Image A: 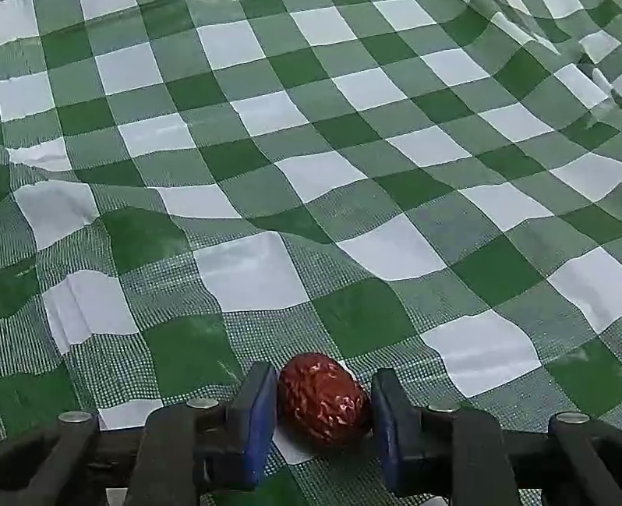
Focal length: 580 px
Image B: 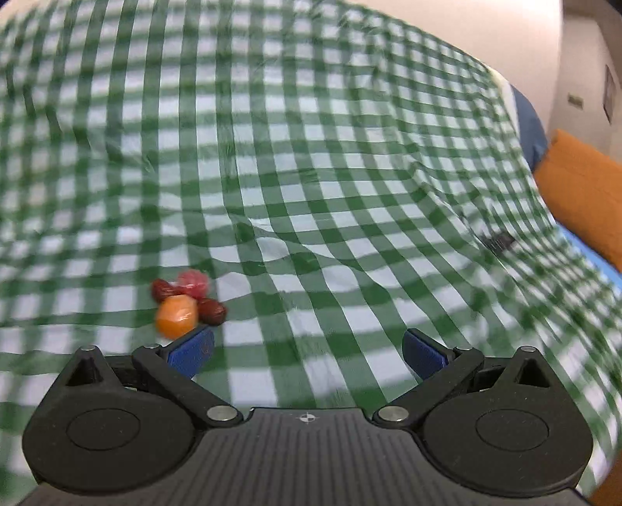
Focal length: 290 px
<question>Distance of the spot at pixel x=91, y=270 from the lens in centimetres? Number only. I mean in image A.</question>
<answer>20.3</answer>
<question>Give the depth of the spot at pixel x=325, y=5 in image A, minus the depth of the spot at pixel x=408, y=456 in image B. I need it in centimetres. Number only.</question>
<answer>30.7</answer>
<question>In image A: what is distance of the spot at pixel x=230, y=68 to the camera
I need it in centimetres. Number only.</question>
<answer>31.0</answer>
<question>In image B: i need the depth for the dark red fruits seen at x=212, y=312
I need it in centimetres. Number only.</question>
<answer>24.2</answer>
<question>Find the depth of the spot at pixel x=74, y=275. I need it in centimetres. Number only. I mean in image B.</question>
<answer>24.7</answer>
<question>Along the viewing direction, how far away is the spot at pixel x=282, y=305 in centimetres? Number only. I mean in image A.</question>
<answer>19.8</answer>
